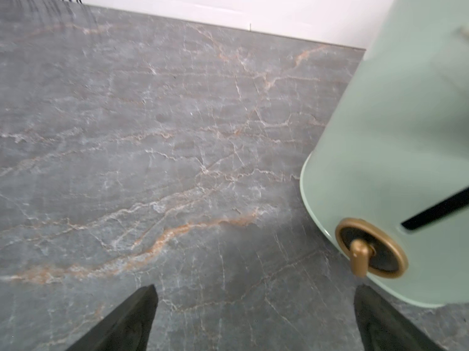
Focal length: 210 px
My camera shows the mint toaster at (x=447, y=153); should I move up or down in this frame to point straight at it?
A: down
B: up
B

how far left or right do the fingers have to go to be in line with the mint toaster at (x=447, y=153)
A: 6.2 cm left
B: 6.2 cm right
B

